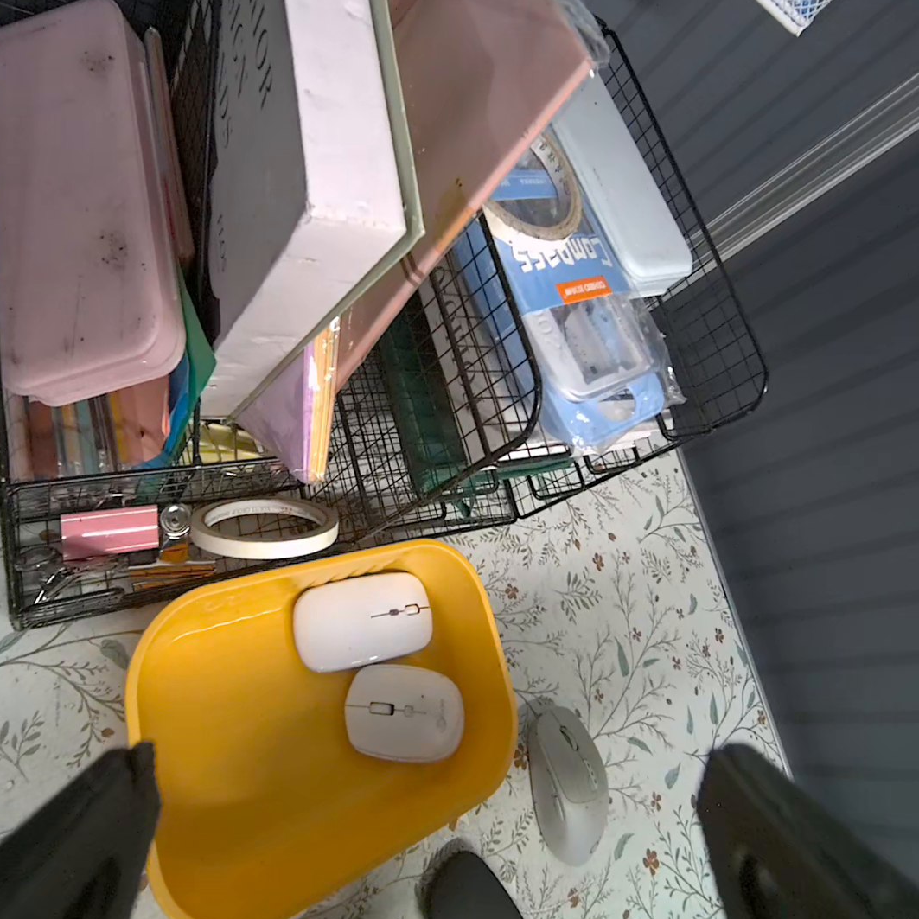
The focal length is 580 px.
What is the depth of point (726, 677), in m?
0.645
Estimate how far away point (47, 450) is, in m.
0.329
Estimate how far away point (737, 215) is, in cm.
72.1
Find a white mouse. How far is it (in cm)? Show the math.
Location: (406, 717)
Edges: (346, 709), (463, 717)
Apparent span = sqrt((463 - 346)^2 + (717 - 709)^2) = 117 px
True span ≈ 8.0 cm
Depth = focal length * true span / apparent span = 580 * 8.0 / 117 = 39.7 cm
